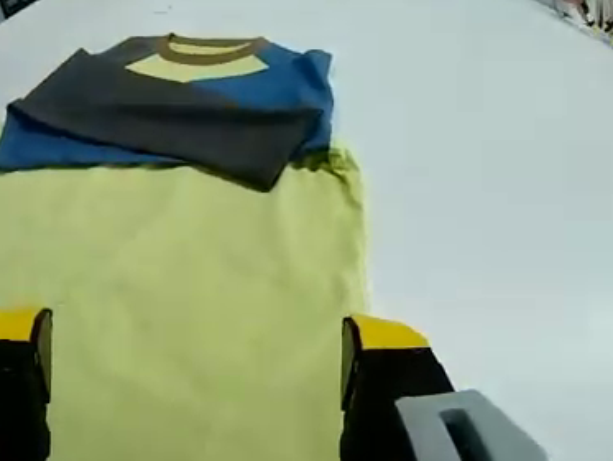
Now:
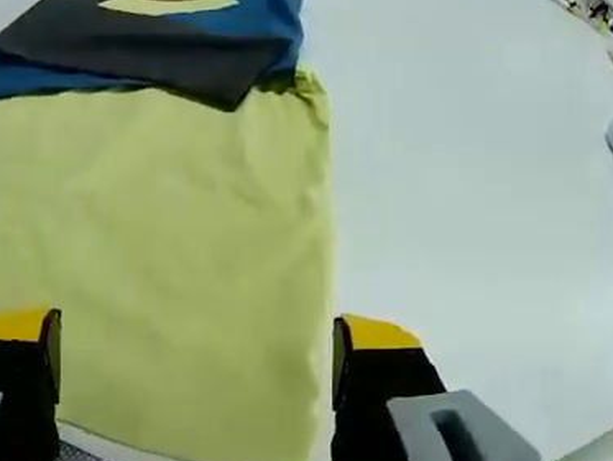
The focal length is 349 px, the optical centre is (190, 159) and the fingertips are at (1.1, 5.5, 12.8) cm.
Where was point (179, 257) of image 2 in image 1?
[217, 345]
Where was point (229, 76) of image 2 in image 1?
[263, 154]
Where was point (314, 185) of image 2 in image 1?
[349, 267]
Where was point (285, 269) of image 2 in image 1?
[319, 354]
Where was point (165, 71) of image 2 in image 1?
[198, 148]
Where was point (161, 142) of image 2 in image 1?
[196, 225]
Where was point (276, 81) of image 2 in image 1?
[310, 157]
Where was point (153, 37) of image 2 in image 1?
[184, 108]
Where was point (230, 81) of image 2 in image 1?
[265, 160]
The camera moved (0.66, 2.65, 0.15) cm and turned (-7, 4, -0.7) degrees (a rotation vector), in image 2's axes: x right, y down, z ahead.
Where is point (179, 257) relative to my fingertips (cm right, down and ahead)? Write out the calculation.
Match in image 1: (217, 345)
Lens distortion: too large to triangulate
Depth by eye ≈ 17.0 cm
Right of the camera = (x − centre x) × depth / focal length = (179 − 190) × 17.0 / 349 = -0.5 cm
Down from the camera = (y − centre y) × depth / focal length = (257 − 159) × 17.0 / 349 = 4.8 cm
From the fingertips = (right, down, depth) − fingertips = (-0.5, 4.8, 17.0) − (1.1, 5.5, 12.8) = (-1.6, -0.7, 4.2) cm
Between the fingers? no
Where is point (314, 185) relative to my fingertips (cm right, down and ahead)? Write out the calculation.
Match in image 1: (349, 267)
Lens distortion: too large to triangulate
Depth by eye ≈ 18.9 cm
Right of the camera ≈ 7.1 cm
Down from the camera ≈ 1.5 cm
From the fingertips = (right, down, depth) − fingertips = (7.1, 1.5, 18.9) − (1.1, 5.5, 12.8) = (6.0, -4.0, 6.1) cm
Between the fingers? no
